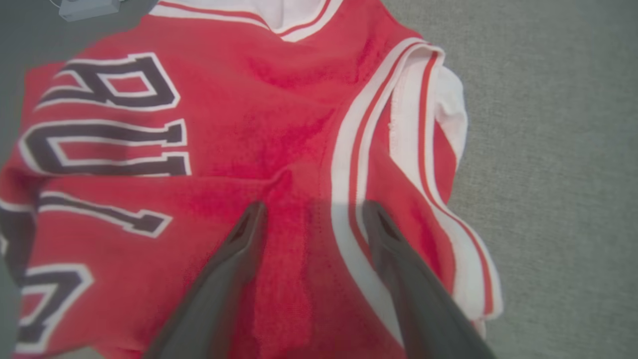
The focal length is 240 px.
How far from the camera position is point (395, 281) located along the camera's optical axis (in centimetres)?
7.4

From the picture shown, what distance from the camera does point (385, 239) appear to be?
0.082 m

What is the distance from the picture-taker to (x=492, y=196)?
0.133 meters

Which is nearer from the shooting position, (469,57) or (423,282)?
(423,282)

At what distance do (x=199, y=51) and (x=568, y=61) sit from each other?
0.220 metres

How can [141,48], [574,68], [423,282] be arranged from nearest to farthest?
[423,282] → [141,48] → [574,68]

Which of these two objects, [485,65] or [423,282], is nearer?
[423,282]

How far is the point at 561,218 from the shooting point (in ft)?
0.421

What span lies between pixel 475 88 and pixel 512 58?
0.035 metres

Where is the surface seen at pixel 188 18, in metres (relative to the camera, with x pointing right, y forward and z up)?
(-0.069, 0.124, 0.090)

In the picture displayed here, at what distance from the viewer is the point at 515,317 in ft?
0.406

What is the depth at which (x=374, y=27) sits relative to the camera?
130mm

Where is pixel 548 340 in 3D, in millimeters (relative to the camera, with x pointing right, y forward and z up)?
(120, 121, -79)

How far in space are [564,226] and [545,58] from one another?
0.105 meters

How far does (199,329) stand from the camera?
0.057 m

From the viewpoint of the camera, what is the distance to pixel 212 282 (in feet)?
0.220

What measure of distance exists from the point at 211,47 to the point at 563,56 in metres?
0.211

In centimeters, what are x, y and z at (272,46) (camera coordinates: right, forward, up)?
(-2.4, 12.4, 7.4)

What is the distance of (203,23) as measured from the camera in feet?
0.407

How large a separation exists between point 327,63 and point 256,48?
0.037 meters

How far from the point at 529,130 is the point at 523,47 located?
0.058 metres

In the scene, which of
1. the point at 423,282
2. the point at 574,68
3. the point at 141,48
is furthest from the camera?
the point at 574,68

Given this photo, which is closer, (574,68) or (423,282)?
(423,282)
